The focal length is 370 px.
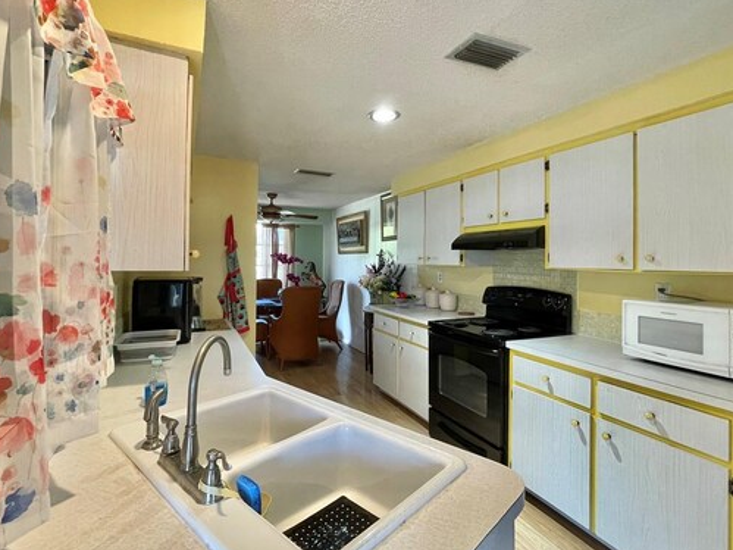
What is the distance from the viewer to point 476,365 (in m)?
2.36

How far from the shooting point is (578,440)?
1.82m

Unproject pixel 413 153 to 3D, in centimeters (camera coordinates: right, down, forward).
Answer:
(39, -101, 301)

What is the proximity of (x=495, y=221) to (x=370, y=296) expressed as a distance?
2.27m

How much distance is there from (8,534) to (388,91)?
198cm

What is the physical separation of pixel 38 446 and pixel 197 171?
3.15 meters

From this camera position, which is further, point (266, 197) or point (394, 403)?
point (266, 197)

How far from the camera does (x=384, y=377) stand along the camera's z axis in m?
3.59

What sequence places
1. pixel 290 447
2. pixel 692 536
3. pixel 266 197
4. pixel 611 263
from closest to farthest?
pixel 290 447, pixel 692 536, pixel 611 263, pixel 266 197

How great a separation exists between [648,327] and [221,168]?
3250 mm

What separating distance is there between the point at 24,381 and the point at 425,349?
8.95ft

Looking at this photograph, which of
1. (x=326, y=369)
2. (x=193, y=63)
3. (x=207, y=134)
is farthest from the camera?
(x=326, y=369)

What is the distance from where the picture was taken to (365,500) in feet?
3.62

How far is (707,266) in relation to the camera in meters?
1.57

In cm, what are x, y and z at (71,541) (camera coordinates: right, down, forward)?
(-48, 43, 63)

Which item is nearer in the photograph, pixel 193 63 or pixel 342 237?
pixel 193 63

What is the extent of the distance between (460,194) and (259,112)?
167cm

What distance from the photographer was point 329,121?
2.29m

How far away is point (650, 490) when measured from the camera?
1.56 m

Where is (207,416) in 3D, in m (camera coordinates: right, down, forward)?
(-0.51, 0.45, 1.20)

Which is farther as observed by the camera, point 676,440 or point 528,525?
point 528,525

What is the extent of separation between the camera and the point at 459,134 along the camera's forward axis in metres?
2.54

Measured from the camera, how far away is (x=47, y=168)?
50cm
